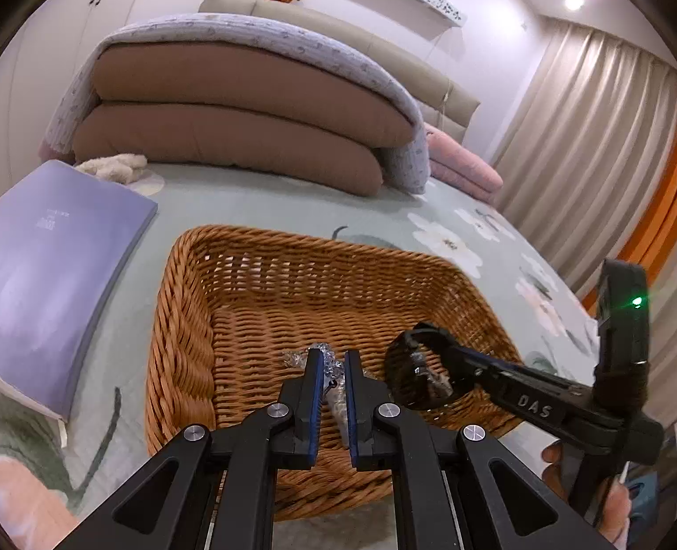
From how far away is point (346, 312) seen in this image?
25.6 centimetres

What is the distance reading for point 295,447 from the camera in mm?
67

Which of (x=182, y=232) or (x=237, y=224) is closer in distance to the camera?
(x=182, y=232)

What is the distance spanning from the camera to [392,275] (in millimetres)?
271

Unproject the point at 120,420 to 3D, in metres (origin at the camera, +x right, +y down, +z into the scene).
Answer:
(-0.139, 0.091, 0.113)

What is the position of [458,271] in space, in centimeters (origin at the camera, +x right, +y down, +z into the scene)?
(13.7, -0.5, 29.1)

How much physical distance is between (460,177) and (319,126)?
103.4cm

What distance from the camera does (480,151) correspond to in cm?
199.6

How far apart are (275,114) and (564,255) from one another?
1870 mm

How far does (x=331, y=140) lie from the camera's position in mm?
473

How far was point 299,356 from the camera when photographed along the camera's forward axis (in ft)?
0.637

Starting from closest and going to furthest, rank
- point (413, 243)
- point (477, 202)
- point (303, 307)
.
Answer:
point (303, 307), point (413, 243), point (477, 202)

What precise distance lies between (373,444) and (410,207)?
2.078 ft

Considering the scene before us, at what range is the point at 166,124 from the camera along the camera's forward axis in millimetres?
324

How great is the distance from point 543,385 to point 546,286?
33.96 inches

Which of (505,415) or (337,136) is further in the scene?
(337,136)

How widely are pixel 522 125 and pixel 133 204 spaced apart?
250.4cm

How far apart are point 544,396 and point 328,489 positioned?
11.3 centimetres

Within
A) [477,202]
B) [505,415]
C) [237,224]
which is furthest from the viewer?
[477,202]

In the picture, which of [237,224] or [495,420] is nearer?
[495,420]

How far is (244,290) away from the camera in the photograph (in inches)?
8.45

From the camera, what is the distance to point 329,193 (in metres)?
0.502

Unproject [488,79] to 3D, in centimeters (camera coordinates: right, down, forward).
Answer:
(120.2, -159.3, 152.5)
